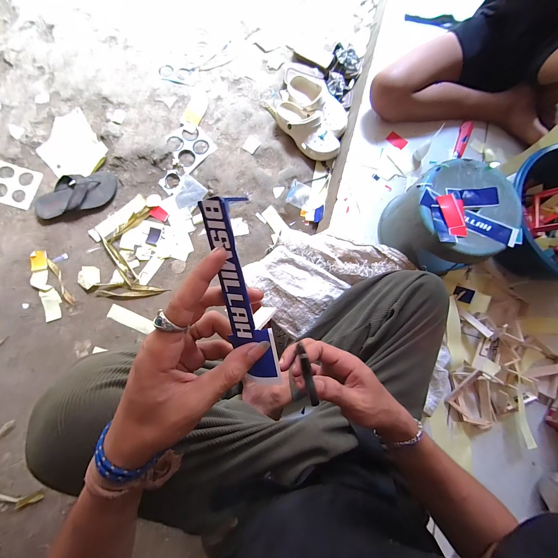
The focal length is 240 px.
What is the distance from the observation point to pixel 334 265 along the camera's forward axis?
0.579 metres

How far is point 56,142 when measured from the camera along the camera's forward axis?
80.8 centimetres

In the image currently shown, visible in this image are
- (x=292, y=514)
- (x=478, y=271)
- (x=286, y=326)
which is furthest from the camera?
(x=478, y=271)

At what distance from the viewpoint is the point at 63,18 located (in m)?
0.844

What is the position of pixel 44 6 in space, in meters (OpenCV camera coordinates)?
(-0.832, -0.966, 0.857)

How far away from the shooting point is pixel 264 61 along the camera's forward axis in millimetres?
854

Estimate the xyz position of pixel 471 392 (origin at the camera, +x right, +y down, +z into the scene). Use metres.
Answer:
(0.485, 0.286, 0.609)

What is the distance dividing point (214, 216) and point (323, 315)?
441 mm

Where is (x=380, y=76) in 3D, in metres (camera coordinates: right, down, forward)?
(0.274, -0.550, 0.657)

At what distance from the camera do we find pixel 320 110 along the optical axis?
29.56 inches

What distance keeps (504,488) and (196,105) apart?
1379mm

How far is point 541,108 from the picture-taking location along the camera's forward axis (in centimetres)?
66.2

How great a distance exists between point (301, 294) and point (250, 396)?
0.260m

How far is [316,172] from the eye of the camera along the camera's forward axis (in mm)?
813

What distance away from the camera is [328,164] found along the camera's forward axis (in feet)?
2.673

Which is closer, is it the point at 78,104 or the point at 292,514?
the point at 292,514

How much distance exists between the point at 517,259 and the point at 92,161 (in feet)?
4.186

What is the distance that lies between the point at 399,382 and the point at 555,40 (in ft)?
2.940

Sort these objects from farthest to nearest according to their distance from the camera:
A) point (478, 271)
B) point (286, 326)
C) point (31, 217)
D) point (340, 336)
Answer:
1. point (31, 217)
2. point (478, 271)
3. point (286, 326)
4. point (340, 336)

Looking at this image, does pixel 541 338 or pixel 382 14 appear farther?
pixel 382 14

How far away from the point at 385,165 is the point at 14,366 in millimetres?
1255

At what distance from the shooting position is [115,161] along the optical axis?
80.3 centimetres

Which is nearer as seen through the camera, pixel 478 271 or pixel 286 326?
pixel 286 326
